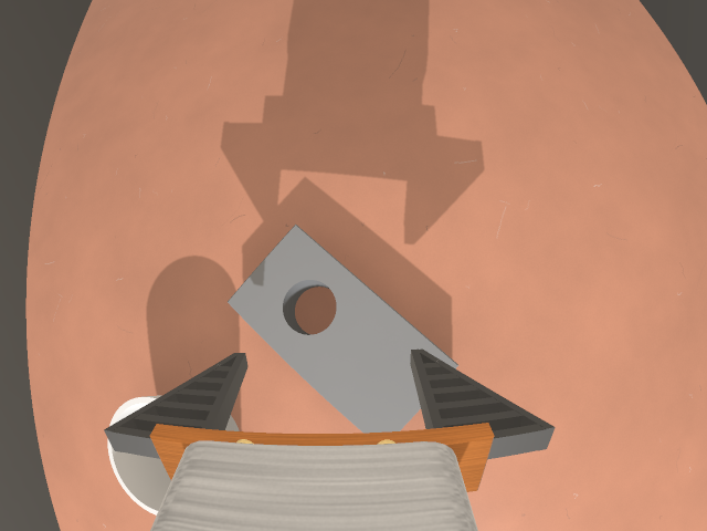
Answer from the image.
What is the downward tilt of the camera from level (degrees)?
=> ~77°.
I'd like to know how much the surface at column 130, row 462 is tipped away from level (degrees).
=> ~86°.
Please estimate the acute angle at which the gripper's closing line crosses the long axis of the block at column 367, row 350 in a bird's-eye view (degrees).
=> ~44°.
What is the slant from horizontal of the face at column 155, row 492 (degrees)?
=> ~86°.
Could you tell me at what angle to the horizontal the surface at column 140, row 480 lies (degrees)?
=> ~86°.
